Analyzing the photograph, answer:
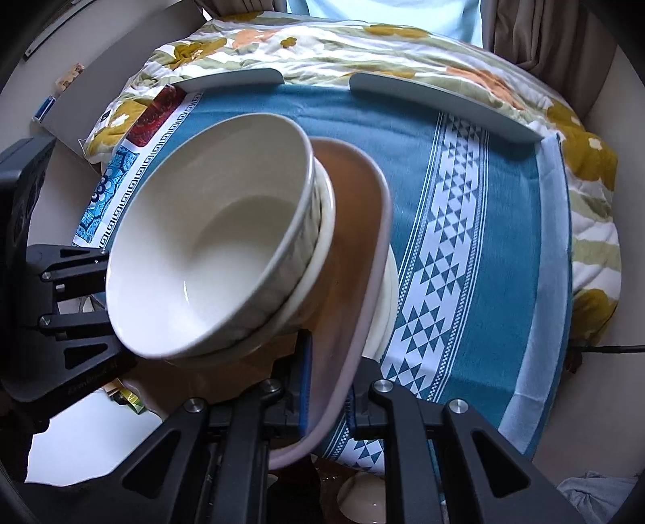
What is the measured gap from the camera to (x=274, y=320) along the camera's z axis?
82 mm

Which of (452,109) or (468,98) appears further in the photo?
(452,109)

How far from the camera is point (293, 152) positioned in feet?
0.322

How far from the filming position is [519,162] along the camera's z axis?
208 mm

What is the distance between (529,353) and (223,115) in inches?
18.93

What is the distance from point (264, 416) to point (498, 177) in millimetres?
299

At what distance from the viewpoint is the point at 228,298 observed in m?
0.119

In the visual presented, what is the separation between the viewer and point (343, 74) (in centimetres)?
55.2

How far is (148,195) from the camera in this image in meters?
0.110

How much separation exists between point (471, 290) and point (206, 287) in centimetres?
20.1

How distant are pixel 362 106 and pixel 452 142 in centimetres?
11.9

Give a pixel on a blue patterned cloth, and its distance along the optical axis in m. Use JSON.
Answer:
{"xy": [496, 250], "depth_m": 0.190}

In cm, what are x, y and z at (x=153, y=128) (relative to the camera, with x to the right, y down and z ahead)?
(-32.5, -28.1, 32.7)

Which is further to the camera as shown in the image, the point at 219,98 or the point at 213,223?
the point at 219,98

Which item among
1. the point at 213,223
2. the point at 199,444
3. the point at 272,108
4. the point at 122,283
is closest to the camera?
the point at 199,444

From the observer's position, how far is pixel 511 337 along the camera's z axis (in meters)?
0.168

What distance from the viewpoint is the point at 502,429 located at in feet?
0.468

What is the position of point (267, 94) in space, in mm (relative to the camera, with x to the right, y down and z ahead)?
(-82, -268, 288)
